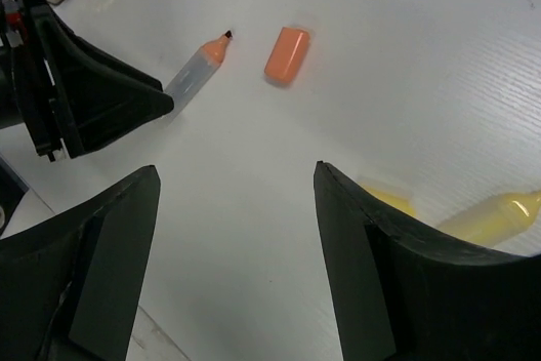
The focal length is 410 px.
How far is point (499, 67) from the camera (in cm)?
25.7
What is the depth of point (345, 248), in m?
0.101
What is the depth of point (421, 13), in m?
0.281
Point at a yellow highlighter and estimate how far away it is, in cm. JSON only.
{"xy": [494, 214], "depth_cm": 23.9}
